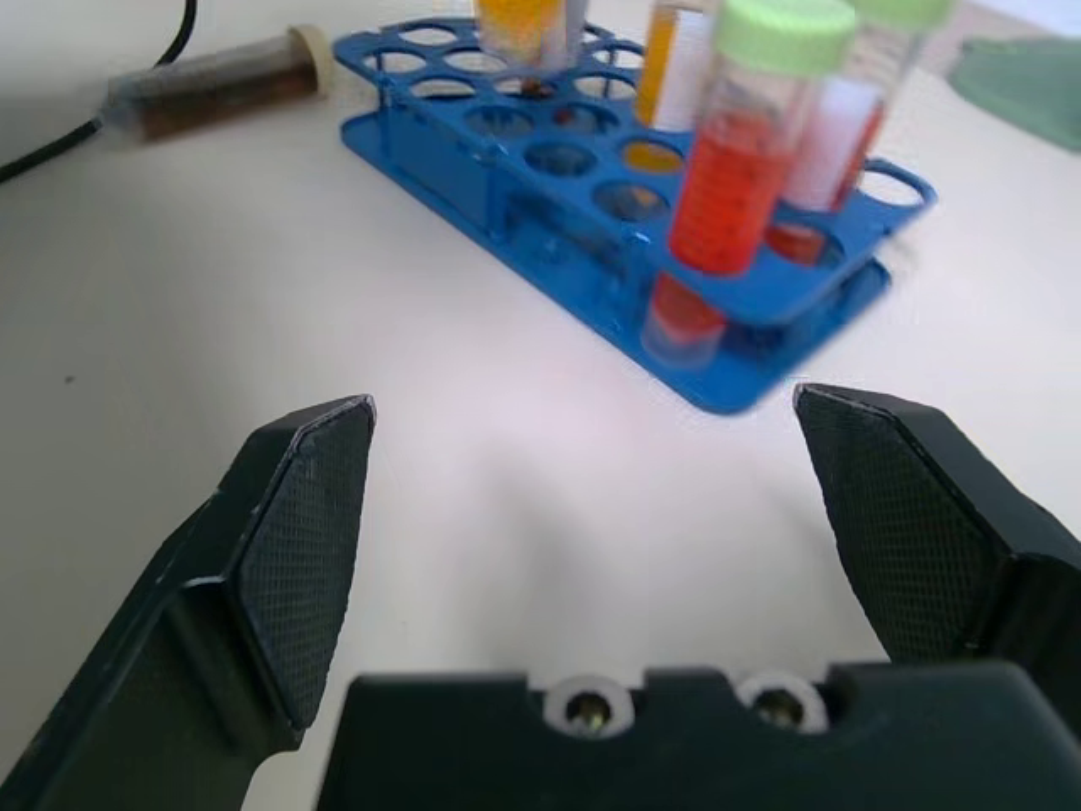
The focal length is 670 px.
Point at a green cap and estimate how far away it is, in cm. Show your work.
Position in the image: (794, 38)
Edge pixels: (717, 38), (852, 38)
Size in pixels = 852 - 717 = 135 px
Actual size ≈ 3.1 cm
Depth = focal length * actual size / size in pixels = 670 * 3.1 / 135 = 15.4 cm
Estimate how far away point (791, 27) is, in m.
0.153
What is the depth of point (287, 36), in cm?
32.6
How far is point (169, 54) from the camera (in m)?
0.356
